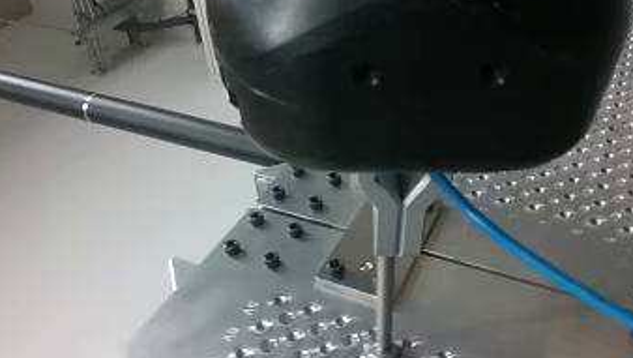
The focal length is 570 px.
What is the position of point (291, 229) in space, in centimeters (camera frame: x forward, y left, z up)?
(37.5, 1.7, -3.3)

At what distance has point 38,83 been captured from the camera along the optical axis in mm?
632

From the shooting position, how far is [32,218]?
1.561 metres

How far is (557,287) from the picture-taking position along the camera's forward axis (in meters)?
0.325

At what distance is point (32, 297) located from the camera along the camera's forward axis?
4.417 feet

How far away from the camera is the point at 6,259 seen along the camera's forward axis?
144.8cm

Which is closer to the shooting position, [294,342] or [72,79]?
[294,342]

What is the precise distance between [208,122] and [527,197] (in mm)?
301

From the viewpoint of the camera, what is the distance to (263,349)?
307 millimetres

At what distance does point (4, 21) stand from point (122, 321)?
1.862 meters

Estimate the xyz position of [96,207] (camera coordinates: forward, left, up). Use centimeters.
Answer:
(157.7, 59.0, -7.7)

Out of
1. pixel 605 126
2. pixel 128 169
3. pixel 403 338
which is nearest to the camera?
pixel 403 338

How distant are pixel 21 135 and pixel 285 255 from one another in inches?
69.70

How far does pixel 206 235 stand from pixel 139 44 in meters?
1.177

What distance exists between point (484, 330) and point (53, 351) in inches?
45.50

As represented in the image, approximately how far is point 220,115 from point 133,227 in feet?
1.721

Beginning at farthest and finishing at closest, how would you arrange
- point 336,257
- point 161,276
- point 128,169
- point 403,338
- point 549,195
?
1. point 128,169
2. point 161,276
3. point 549,195
4. point 336,257
5. point 403,338

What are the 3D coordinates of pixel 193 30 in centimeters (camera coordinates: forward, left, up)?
(229.4, 47.5, 57.5)

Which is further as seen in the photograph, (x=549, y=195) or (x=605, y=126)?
(x=605, y=126)

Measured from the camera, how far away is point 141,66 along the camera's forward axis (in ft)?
7.164

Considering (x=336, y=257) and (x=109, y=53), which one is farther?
(x=109, y=53)

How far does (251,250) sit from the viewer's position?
0.370 meters

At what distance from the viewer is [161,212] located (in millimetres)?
1540
